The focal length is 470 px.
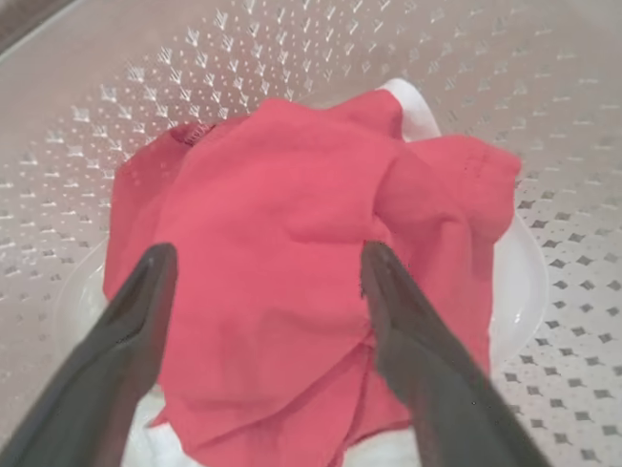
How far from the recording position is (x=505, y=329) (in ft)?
0.835

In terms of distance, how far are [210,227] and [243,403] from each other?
0.061m

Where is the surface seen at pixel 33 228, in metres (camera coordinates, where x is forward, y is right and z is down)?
(0.181, -0.111, -0.002)

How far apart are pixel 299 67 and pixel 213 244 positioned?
0.094 metres

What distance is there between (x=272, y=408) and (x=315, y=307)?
0.133 ft

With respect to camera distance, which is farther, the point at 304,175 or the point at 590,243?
the point at 590,243

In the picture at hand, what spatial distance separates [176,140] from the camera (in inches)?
7.74

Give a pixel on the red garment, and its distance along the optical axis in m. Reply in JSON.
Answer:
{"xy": [266, 176], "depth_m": 0.148}

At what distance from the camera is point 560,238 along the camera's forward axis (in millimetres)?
224

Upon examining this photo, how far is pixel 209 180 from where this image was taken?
155mm

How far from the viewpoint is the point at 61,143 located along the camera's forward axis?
0.156 meters

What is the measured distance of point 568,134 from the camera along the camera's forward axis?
18.9 cm

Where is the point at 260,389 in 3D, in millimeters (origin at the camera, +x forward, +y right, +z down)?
(155, -17, 50)

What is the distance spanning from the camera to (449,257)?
145mm

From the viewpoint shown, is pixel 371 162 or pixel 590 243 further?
pixel 590 243

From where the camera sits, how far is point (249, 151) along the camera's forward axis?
15.2cm

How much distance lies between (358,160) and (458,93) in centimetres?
9.5

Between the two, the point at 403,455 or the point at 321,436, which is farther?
the point at 403,455
